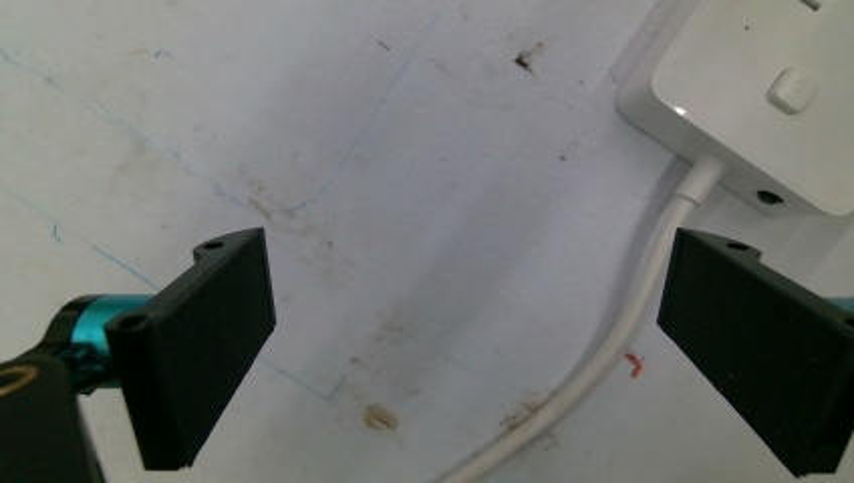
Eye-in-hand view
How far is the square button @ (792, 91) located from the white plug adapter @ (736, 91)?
1.7cm
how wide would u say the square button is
1.3cm
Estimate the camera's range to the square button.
14.7cm
